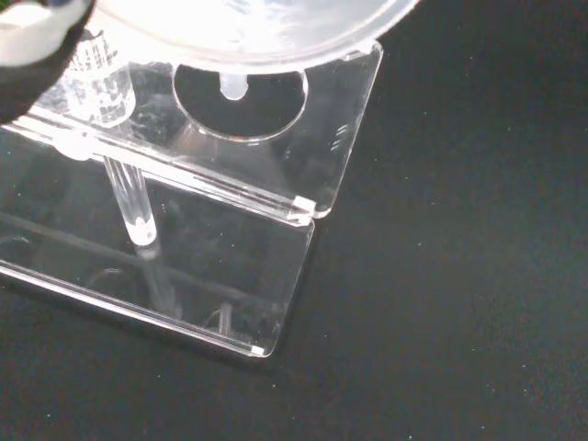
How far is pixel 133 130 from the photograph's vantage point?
18.3 centimetres

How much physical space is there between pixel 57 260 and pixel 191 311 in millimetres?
87

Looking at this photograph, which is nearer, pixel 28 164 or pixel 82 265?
pixel 82 265

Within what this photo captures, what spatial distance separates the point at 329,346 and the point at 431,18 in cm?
28.8

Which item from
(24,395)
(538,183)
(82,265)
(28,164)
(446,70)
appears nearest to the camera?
(24,395)

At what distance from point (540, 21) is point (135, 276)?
391mm

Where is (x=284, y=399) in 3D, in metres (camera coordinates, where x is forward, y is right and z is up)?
(0.324, -0.007, -0.102)

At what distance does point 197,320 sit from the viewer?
33.5 cm

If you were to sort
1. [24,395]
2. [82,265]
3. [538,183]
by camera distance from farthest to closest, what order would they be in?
[538,183] > [82,265] > [24,395]

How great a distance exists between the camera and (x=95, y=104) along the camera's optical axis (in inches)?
7.28

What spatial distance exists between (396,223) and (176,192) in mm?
148

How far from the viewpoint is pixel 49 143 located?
0.37 m

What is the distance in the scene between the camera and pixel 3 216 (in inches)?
13.71

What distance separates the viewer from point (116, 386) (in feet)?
1.04

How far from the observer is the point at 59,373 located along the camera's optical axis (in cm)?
31.5

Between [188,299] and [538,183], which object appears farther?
[538,183]

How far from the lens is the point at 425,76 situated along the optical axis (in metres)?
0.44

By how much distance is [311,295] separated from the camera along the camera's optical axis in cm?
35.2

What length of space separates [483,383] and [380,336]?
0.220 ft

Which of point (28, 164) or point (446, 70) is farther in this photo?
point (446, 70)

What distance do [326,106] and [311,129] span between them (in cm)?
1.1

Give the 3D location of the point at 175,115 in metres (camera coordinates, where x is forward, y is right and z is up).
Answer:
(0.185, -0.040, 0.035)

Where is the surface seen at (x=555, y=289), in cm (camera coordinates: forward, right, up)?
(37.4, 17.1, -4.5)
